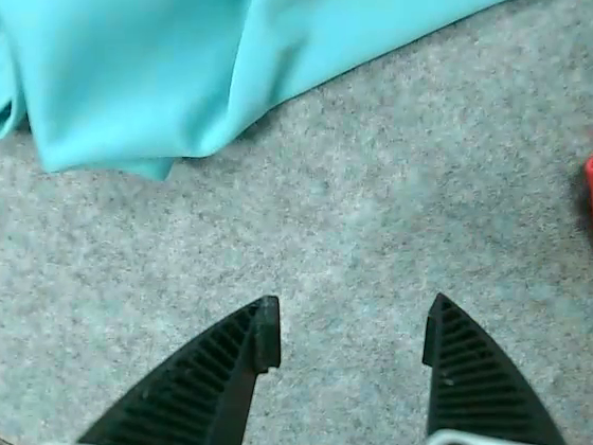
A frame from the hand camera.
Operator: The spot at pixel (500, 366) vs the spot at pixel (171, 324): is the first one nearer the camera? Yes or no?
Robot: Yes
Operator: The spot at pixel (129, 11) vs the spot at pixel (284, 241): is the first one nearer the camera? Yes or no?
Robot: Yes
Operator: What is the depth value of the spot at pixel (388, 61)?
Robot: 172 mm
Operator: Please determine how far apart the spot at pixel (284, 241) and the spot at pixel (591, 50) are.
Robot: 129 mm
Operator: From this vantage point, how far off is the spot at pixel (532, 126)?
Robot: 176 mm
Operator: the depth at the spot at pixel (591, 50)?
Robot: 169 mm
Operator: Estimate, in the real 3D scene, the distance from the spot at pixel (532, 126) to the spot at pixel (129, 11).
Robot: 141 mm
